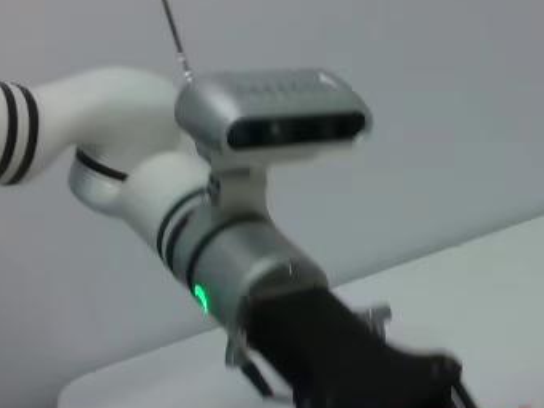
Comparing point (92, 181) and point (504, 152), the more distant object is point (504, 152).
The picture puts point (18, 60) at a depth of 82.7 cm.
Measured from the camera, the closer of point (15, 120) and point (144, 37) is point (15, 120).
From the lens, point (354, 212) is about 91.6 cm away.
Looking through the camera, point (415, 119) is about 90.6 cm away.
